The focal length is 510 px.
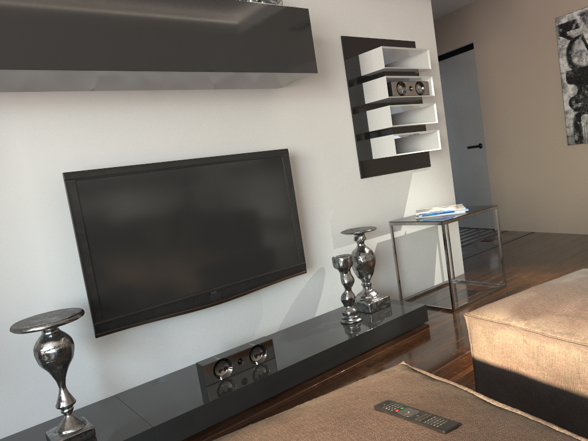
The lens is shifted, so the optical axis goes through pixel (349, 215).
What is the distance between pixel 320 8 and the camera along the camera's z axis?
3.07m

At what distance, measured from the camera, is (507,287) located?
3.42m

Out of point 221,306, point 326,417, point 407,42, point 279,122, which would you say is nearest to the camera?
point 326,417

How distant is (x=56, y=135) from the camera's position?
83.9 inches

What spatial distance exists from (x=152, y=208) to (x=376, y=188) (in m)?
1.54

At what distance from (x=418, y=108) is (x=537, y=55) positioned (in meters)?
2.06

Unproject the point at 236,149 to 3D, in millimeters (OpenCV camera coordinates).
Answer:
(-599, -351, 2689)

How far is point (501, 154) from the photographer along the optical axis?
5462 mm

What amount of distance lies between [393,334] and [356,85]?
1.58 m

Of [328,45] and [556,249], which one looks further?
[556,249]

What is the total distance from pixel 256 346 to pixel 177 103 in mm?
1242

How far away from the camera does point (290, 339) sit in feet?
8.77

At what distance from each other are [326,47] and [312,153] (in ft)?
2.21

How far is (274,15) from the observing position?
2404 mm

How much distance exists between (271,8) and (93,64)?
89cm

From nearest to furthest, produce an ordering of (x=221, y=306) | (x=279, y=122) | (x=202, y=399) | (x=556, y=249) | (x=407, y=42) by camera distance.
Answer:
(x=202, y=399) < (x=221, y=306) < (x=279, y=122) < (x=407, y=42) < (x=556, y=249)

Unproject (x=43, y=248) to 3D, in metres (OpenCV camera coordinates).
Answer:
(-1.27, 0.14, 2.09)

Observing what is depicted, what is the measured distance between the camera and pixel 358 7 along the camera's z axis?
3.28m

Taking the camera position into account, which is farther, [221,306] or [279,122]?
[279,122]

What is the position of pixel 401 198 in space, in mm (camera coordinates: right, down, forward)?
(359, -119, 3517)

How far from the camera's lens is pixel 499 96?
5.35 m

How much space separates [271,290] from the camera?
2815 mm

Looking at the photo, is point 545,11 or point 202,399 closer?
point 202,399
